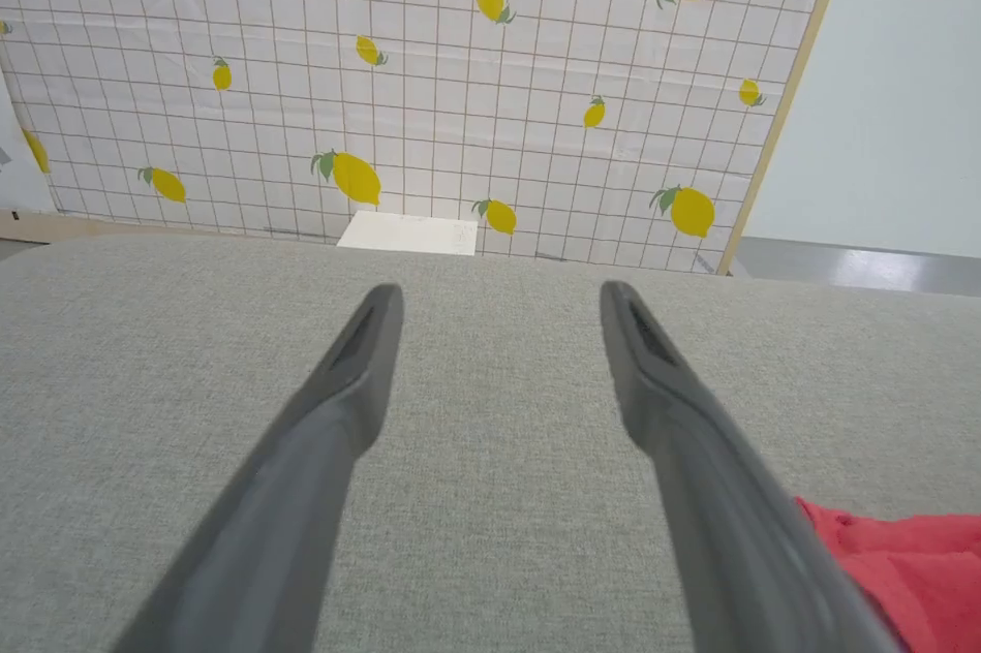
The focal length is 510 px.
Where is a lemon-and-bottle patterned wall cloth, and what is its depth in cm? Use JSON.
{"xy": [499, 67], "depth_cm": 78.9}
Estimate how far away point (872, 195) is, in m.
1.06
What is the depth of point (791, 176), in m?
1.05
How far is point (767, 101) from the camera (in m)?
0.80
